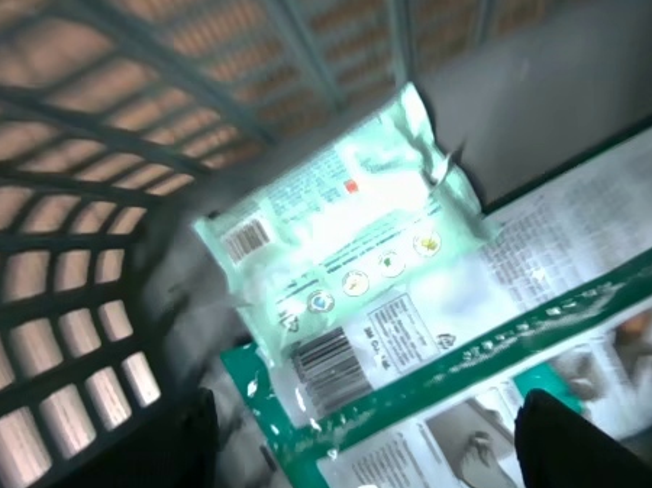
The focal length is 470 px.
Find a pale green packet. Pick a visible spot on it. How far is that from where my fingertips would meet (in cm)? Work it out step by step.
Where the fingertips would meet: pixel (358, 416), depth ≈ 9.5 cm
Pale green packet: pixel (367, 217), depth ≈ 22.1 cm
Ahead = object depth − fingertip depth = 22.1 − 9.5 = 12.6 cm
Right of the fingertips ≈ 0.3 cm
Down from the fingertips ≈ -4.9 cm
Total distance = √(ahead² + right² + down²) = √(12.6² + 0.3² + (-4.9)²) = 13.5 cm
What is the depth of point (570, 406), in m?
0.23
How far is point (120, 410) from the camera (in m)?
0.22
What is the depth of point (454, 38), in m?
0.20
